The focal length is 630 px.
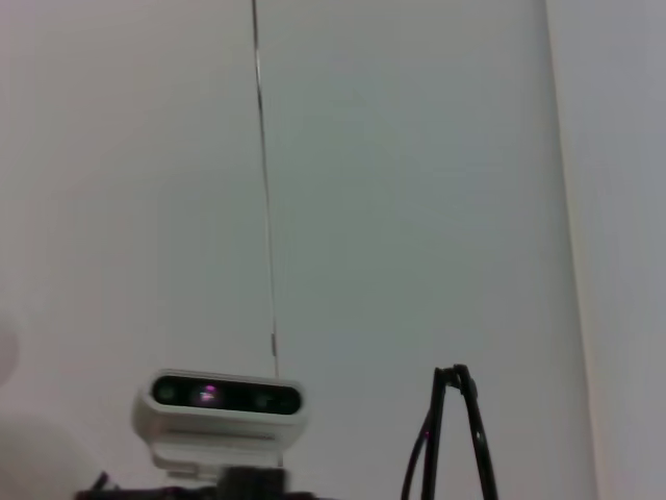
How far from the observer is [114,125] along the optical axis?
2.439 feet

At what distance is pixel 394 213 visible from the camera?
2.579ft

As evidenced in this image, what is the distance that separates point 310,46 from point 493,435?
531 mm

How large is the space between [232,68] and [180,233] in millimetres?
213

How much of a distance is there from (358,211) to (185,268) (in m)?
0.22

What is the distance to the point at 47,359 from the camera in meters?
0.70

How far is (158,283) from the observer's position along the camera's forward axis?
72.9 centimetres

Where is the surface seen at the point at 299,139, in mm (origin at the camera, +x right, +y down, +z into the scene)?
(-50, -139, 776)

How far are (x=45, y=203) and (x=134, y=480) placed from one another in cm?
32.5

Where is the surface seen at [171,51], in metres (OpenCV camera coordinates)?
(-0.203, -0.240, 0.764)

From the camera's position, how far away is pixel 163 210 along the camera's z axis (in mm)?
740

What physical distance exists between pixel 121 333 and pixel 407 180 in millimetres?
386

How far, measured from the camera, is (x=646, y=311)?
693mm

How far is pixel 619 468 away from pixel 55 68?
80.7cm

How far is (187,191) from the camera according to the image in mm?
747

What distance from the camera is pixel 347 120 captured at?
789mm

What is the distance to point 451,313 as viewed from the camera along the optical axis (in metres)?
0.78

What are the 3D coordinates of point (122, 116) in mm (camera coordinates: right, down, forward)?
(-256, -159, 746)
